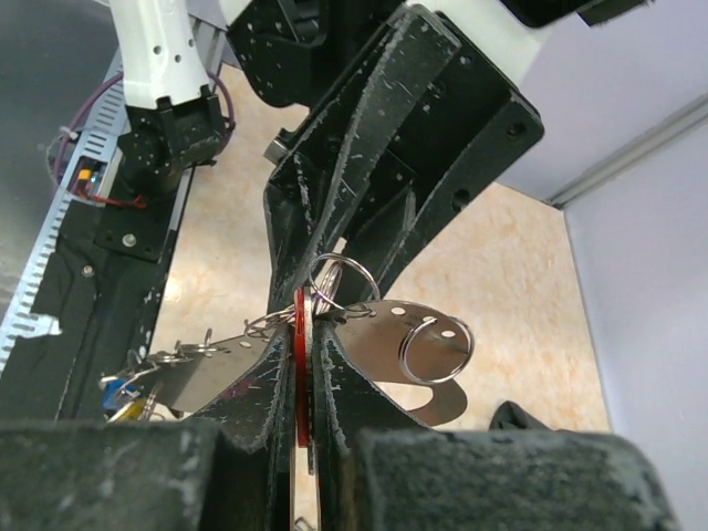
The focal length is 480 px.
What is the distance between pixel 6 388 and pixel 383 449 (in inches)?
18.66

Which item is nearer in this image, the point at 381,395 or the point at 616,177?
the point at 381,395

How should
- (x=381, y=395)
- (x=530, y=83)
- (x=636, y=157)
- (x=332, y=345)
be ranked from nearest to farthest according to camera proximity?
(x=381, y=395)
(x=332, y=345)
(x=530, y=83)
(x=636, y=157)

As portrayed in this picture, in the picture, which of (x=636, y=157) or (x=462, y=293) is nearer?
(x=462, y=293)

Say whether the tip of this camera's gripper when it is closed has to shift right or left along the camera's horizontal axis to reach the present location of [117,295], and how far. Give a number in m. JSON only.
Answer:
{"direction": "left", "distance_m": 0.227}

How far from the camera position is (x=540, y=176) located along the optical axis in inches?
38.57

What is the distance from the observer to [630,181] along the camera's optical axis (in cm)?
89.9

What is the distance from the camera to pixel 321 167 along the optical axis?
21.0cm

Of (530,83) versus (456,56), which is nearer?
(456,56)

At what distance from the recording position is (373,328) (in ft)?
0.47

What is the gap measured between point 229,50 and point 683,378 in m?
0.83

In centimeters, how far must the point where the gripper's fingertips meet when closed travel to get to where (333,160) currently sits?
8.9

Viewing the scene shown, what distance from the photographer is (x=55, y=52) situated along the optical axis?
0.55m

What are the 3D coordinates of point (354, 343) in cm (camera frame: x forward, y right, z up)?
(14.6, 0.0, -2.4)

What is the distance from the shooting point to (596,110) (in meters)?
0.83

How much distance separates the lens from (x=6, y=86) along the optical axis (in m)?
0.50

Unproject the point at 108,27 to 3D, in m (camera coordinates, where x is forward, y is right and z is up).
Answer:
(0.604, -0.322, 0.313)

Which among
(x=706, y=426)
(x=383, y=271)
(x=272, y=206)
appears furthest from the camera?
(x=706, y=426)

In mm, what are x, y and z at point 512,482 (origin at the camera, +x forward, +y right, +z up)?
(32, 10, -14)

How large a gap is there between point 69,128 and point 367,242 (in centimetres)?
46.9

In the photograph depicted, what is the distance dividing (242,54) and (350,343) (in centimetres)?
23.7

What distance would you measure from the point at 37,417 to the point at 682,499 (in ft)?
2.67

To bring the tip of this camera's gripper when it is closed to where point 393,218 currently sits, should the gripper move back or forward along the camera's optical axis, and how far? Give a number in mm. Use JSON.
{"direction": "forward", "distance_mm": 51}

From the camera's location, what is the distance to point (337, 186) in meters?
0.17

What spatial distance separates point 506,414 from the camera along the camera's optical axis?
0.65 metres

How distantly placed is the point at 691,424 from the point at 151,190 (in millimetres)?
794

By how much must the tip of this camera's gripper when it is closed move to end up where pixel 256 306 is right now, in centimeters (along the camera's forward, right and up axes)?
(40.1, -10.0, -2.7)
